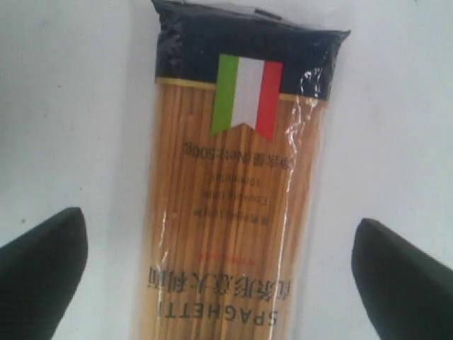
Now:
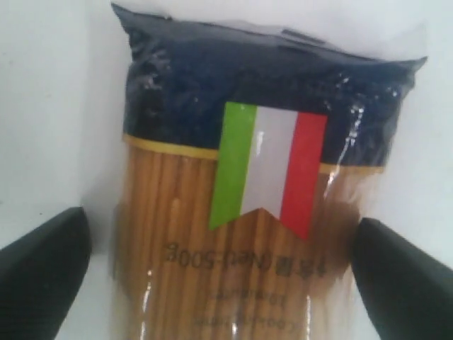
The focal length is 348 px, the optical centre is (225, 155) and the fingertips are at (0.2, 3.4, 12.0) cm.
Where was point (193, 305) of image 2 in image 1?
[201, 183]
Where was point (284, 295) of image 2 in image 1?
[259, 179]
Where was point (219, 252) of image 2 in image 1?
[217, 149]
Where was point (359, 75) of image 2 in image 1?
[303, 37]
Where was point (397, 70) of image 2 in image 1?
[327, 35]
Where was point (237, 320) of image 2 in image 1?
[229, 196]
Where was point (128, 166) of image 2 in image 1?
[159, 96]
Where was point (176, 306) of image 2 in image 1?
[191, 183]
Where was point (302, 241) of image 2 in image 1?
[270, 143]
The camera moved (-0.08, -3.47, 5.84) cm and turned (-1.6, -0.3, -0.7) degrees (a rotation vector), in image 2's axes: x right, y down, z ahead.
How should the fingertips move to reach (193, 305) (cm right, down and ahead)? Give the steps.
Same point in image 1: (201, 183)
Lens distortion: small
Without the rotation = (201, 183) rotated by (1.6, 0.3, 0.7) degrees = (203, 173)
Parallax in y = 173 − 305 = -132 px
Pixels from centre = 173 − 155 = 18 px
Depth = (focal length × move down − pixels from centre × move ahead) / parallax = (348 × (-3.47) − 18 × 5.84) / (-132) = (-1207.56 − 105.12) / (-132) = -1312.68 / (-132) = 9.9 cm
Right of the camera = (x − centre x) × depth / focal length = (193 − 225) × 9.9 / 348 = -0.9 cm
Down from the camera = (y − centre y) × depth / focal length = (305 − 155) × 9.9 / 348 = 4.3 cm
From the fingertips = (right, down, depth) − fingertips = (-0.9, 4.3, 9.9) − (0.2, 3.4, 12.0) = (-1.1, 0.9, -2.1) cm
Would the fingertips close on that exact spot? yes
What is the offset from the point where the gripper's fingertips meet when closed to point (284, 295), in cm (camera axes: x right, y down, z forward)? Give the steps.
Same point in image 1: (259, 179)
Lens distortion: small
Without the rotation = (259, 179) rotated by (1.6, 0.3, 0.7) degrees = (261, 170)
Parallax in y = 170 − 295 = -125 px
Pixels from centre = 170 − 155 = 15 px
Depth = (focal length × move down − pixels from centre × move ahead) / parallax = (348 × (-3.47) − 15 × 5.84) / (-125) = (-1207.56 − 87.6) / (-125) = -1295.16 / (-125) = 10.4 cm
Right of the camera = (x − centre x) × depth / focal length = (284 − 225) × 10.4 / 348 = 1.8 cm
Down from the camera = (y − centre y) × depth / focal length = (295 − 155) × 10.4 / 348 = 4.2 cm
From the fingertips = (right, down, depth) − fingertips = (1.8, 4.2, 10.4) − (0.2, 3.4, 12.0) = (1.6, 0.8, -1.6) cm
Would the fingertips close on that exact spot? yes
